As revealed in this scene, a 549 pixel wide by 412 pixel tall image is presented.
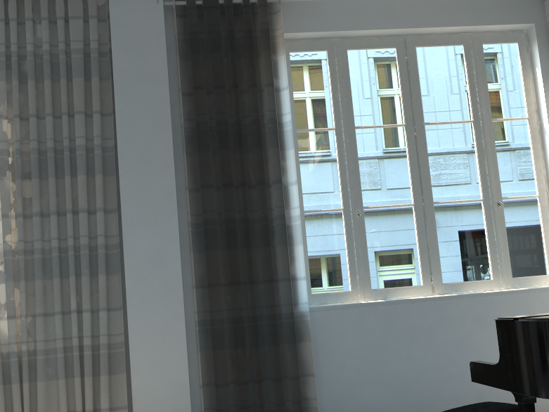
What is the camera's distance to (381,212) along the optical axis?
4.60m

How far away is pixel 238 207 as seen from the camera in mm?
4337

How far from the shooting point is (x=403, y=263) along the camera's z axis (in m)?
4.56

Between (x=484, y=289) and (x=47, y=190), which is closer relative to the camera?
(x=47, y=190)

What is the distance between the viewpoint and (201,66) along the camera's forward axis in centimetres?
438

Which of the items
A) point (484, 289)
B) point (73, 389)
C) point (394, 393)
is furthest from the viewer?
point (484, 289)

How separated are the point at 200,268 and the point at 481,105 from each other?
8.05 ft

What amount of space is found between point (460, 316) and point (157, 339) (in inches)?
83.6

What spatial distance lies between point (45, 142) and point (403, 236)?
2626mm

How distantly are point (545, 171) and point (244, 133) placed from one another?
232 cm

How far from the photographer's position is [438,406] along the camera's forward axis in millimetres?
4307

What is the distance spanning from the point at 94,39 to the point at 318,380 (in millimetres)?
2823

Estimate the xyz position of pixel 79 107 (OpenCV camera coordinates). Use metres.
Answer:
(-1.33, -0.67, 4.27)

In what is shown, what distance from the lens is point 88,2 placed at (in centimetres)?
442

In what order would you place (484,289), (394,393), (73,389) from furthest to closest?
(484,289)
(394,393)
(73,389)

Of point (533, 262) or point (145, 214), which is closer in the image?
point (145, 214)

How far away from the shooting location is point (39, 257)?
13.3 feet

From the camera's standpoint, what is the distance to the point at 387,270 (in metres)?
4.54

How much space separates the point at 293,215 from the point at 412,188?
95 centimetres

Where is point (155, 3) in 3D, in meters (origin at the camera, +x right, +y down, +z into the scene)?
(-0.83, -1.41, 4.43)

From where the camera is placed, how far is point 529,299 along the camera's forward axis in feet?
14.8

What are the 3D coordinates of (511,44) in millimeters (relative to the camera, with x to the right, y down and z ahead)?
(1835, -1247, 4952)

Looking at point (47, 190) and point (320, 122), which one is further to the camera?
point (320, 122)
